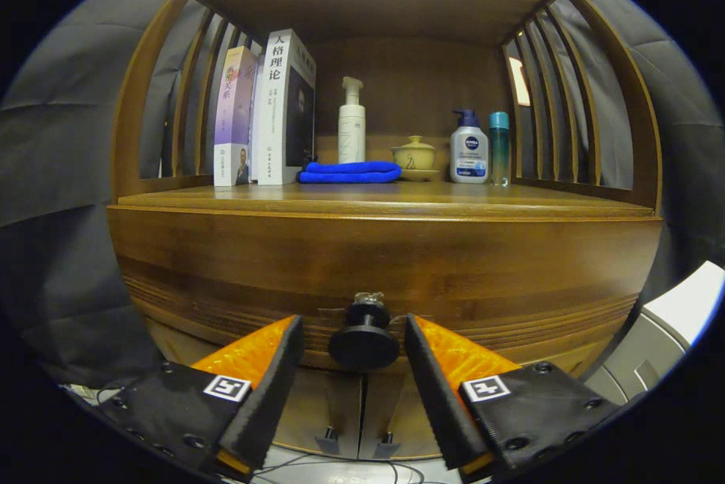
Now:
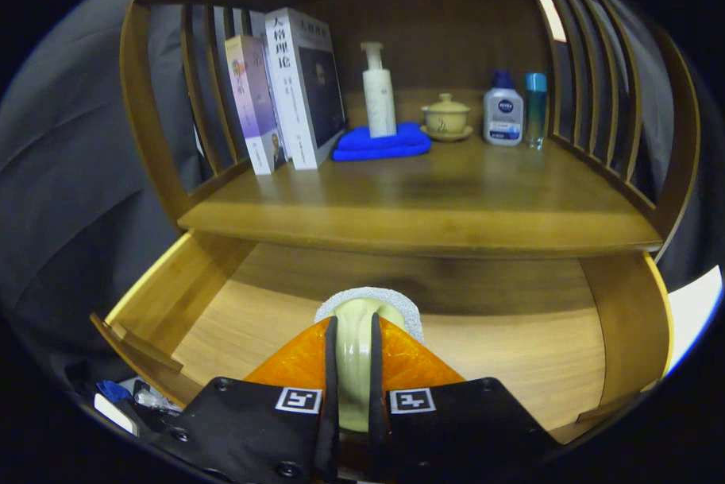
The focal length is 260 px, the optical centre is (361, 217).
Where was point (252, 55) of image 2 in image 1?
[246, 67]
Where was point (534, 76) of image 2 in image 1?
[497, 114]
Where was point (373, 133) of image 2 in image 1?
[342, 162]
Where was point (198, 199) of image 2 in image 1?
[149, 188]
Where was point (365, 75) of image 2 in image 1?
[342, 109]
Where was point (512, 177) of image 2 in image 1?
[487, 191]
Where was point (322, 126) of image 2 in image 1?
[293, 152]
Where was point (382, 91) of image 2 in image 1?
[355, 125]
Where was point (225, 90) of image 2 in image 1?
[211, 96]
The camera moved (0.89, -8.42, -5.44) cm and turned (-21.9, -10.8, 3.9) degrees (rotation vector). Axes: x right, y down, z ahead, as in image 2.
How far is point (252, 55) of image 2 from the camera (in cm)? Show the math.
Match in image 1: (246, 67)
Lens distortion: too large to triangulate
Depth ≈ 26.4 cm
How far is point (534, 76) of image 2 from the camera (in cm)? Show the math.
Match in image 1: (497, 114)
Lens distortion: too large to triangulate
Depth ≈ 26.9 cm
